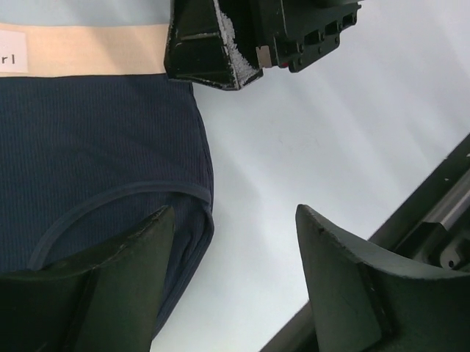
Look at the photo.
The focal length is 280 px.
find the forward offset of the printed label from the fingertips along the gripper's pointing direction
[a] 0.092m
[b] 0.057m
a
Determine whether the navy fabric at pixel (100, 150) is positioned to the right of the gripper in the frame.
[a] No
[b] Yes
a
How far ahead of the fingertips is the navy fabric at pixel (100, 150), measured along the gripper's pointing direction?
[a] 0.027m
[b] 0.049m
[c] 0.089m
b
left or right of the jaws: the printed label
[a] right
[b] left
b
